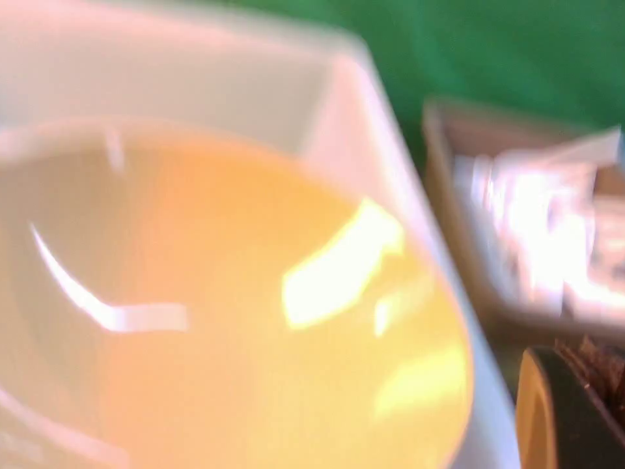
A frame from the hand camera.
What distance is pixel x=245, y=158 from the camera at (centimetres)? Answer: 30
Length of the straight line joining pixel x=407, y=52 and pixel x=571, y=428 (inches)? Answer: 22
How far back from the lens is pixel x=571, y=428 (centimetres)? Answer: 8
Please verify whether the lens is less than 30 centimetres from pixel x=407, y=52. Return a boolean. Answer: False
